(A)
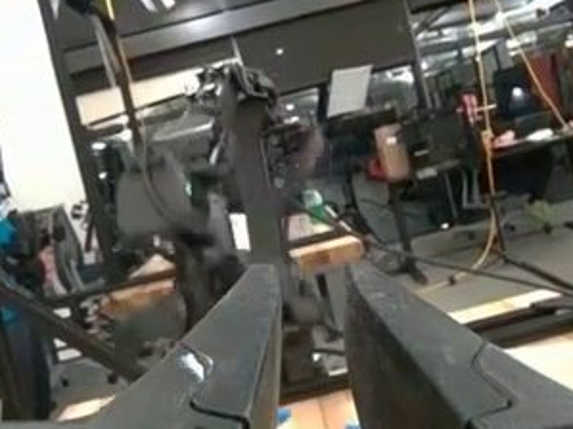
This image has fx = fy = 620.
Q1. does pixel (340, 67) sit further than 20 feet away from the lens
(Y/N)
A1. N

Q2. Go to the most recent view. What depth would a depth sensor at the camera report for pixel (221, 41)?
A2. 16 feet

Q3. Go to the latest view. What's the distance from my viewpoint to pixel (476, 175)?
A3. 14 feet

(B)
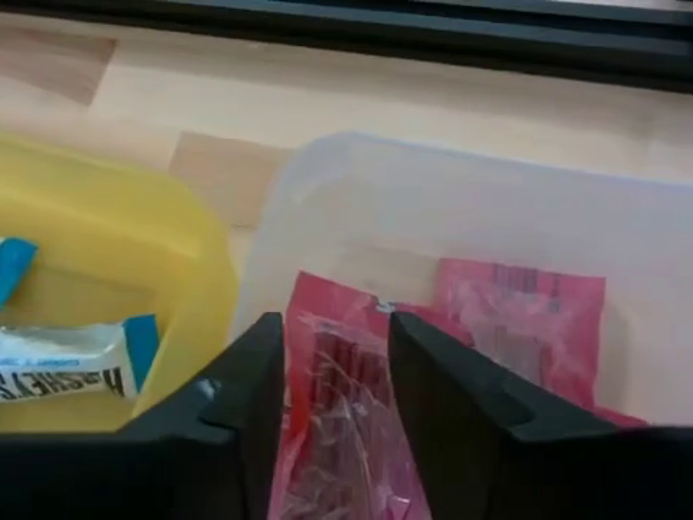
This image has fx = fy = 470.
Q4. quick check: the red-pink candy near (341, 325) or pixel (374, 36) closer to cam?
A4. the red-pink candy near (341, 325)

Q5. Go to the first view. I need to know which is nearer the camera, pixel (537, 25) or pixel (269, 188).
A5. pixel (269, 188)

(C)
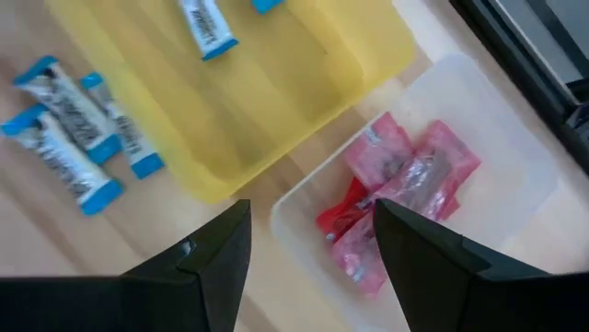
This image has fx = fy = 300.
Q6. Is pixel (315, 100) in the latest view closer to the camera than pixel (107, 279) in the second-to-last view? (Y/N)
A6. N

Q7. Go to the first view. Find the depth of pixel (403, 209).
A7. 15 feet

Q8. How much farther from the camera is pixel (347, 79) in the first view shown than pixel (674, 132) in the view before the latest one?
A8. 15 feet

